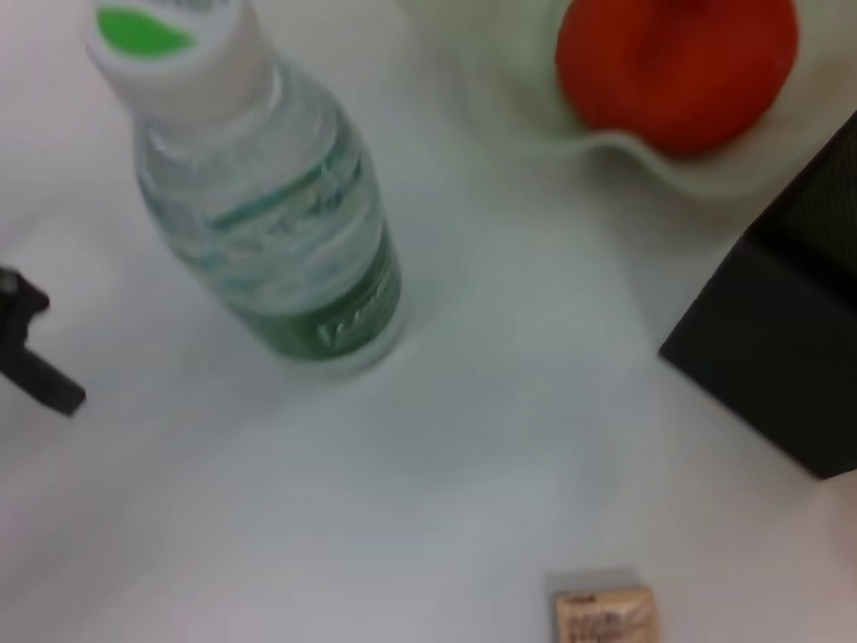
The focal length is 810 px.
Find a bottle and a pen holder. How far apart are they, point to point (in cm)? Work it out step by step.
Bottle: at (267, 228), depth ~ 19.6 cm
Pen holder: at (792, 336), depth ~ 22.1 cm
Gap across the image ~ 14.0 cm
Depth gap = 22.1 - 19.6 = 2.5 cm
Distance = sqrt(gap across the image**2 + depth gap**2) = sqrt(14.0**2 + 2.5**2) = 14.2 cm
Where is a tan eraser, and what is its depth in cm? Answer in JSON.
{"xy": [605, 614], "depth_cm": 26.7}
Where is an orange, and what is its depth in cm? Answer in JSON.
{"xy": [678, 67], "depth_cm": 29.2}
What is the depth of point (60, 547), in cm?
29.5
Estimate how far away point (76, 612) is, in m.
0.29
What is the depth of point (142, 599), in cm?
28.7
